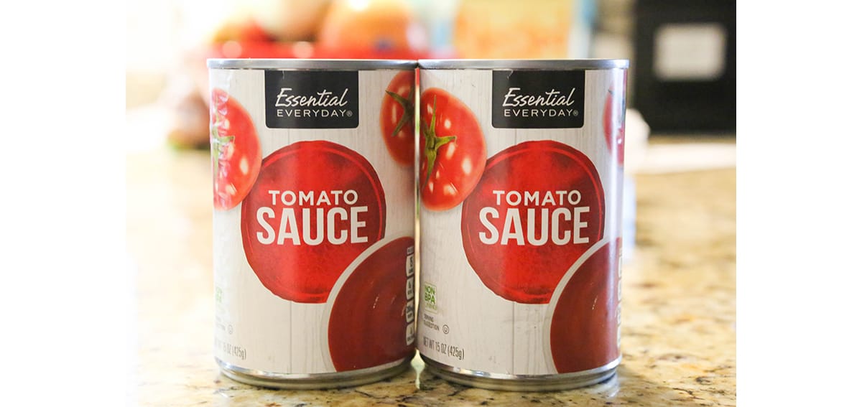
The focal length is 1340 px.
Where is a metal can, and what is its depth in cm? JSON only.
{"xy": [520, 220], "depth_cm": 46.8}
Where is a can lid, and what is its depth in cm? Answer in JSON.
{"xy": [524, 64], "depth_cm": 46.1}
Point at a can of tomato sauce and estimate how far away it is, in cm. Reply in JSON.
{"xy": [313, 220], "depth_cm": 46.9}
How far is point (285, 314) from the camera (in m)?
0.473
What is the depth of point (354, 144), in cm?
47.0
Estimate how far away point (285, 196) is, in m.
0.469
